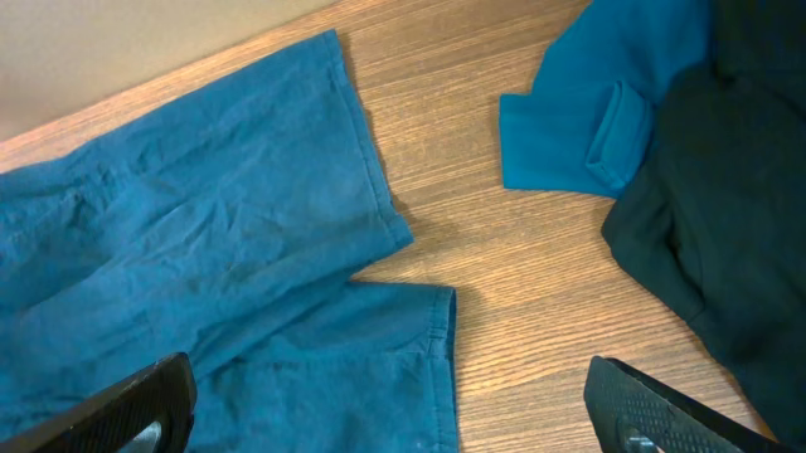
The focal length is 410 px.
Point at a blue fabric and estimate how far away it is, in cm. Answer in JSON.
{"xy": [574, 126], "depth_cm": 30.4}
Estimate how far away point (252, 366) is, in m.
0.303
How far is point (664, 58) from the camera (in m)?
0.292
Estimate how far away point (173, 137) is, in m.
0.400
